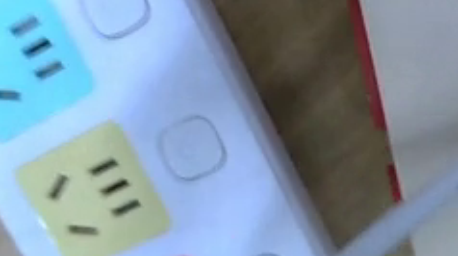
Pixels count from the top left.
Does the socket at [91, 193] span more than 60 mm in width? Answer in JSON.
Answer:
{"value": false}
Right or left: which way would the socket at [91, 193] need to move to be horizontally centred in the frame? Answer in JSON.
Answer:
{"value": "right"}
